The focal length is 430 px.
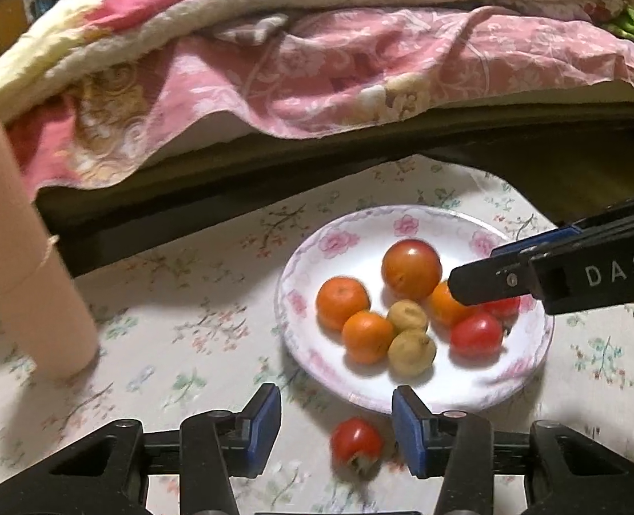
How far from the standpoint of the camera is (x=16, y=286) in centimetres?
20.5

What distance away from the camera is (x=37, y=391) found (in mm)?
254

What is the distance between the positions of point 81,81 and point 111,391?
8.84 inches

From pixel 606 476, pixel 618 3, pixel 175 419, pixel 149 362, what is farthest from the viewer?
pixel 618 3

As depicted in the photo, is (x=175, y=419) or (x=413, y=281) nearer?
(x=175, y=419)

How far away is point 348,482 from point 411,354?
0.266 feet

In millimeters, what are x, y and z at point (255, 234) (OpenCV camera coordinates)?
(-51, -20, 353)

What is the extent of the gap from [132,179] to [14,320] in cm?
14.9

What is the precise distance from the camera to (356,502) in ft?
0.652

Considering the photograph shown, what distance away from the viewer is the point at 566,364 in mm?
249

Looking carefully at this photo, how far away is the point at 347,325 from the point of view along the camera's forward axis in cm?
24.9

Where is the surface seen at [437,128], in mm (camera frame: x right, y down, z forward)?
(115, -126, 390)

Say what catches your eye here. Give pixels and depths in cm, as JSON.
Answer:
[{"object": "pink ribbed cylinder", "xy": [6, 248], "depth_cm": 19.2}, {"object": "floral plate", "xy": [523, 374], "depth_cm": 21.3}, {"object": "large red-orange fruit", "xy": [412, 269], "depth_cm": 27.4}, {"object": "flowered tablecloth", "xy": [169, 322], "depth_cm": 30.2}]

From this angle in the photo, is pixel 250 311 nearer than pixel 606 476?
No

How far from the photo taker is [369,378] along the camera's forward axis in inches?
9.74

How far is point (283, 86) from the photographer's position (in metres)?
0.311

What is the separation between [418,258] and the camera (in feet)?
0.903

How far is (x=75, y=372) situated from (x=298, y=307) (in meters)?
0.167
